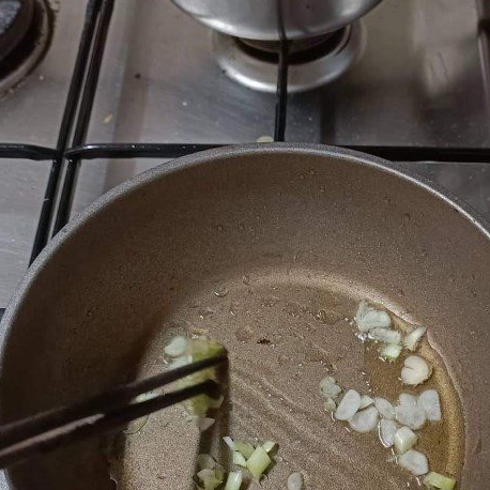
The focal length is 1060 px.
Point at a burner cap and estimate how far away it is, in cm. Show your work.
Pixel: (300, 59)
Edge pixels: (219, 64), (361, 52)
Size in the image = √((361 - 219)² + (64 - 52)²) = 143 px
Real size ≈ 7.6 cm
Distance = focal length × real size / size in the image = 1060 × 7.6 / 143 = 56.3 cm
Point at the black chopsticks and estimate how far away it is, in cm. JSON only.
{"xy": [62, 426], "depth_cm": 39.6}
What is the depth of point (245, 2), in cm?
48.4
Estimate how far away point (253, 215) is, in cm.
51.7
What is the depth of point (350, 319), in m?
0.521
